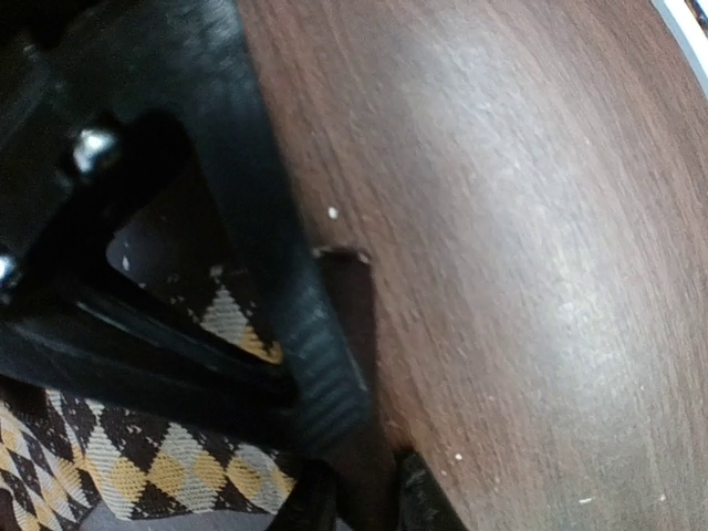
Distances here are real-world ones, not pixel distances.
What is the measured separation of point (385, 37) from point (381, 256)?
0.191 ft

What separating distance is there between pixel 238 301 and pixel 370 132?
0.179 feet

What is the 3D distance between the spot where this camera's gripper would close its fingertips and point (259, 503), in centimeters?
3.6

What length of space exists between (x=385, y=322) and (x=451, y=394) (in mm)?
26

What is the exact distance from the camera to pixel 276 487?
9.4cm

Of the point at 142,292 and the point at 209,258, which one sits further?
the point at 209,258

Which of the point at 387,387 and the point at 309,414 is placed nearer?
the point at 309,414

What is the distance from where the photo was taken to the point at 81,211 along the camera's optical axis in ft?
0.127

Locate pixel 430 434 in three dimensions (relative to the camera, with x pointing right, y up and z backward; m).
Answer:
(0.018, -0.042, -0.093)

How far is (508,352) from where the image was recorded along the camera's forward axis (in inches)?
3.45

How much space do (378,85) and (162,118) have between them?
6.5 cm

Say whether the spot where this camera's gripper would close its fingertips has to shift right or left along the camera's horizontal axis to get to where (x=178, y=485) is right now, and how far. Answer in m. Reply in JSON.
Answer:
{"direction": "left", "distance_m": 0.059}

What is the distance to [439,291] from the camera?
0.291ft

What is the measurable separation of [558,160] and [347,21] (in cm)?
6.6

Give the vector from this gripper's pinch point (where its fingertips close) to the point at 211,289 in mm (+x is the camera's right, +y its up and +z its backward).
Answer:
(-42, 50, -3)

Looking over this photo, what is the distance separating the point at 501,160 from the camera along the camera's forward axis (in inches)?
3.29

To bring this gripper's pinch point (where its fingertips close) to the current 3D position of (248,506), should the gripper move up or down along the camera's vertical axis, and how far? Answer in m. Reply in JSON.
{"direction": "down", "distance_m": 0.017}

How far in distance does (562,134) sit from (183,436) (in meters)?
0.136

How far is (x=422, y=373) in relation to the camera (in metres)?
0.091

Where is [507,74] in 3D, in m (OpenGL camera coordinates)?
(0.037, 0.052, -0.081)

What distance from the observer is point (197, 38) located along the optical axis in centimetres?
3.1

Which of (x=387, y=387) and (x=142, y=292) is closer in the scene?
(x=142, y=292)

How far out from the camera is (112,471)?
91mm

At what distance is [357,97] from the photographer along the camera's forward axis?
0.285ft

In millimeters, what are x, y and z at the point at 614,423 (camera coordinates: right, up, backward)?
(72, -42, -85)
